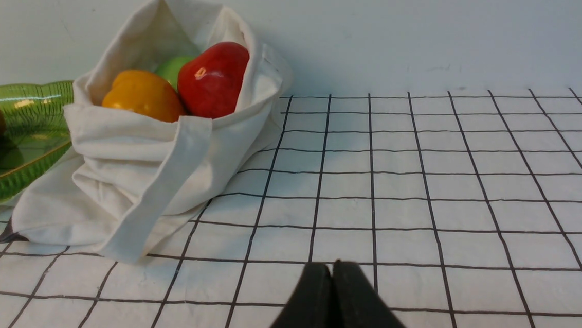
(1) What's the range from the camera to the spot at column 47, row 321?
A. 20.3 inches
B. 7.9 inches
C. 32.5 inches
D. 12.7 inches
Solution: D
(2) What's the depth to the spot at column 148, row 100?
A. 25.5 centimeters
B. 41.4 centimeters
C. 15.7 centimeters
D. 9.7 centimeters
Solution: B
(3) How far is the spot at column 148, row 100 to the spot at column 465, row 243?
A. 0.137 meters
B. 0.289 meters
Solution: B
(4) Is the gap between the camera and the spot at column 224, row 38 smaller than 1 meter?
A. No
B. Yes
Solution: B
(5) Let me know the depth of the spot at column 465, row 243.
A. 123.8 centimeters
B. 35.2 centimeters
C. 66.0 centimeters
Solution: B
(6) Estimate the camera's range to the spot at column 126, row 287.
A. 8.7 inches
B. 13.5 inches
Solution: B
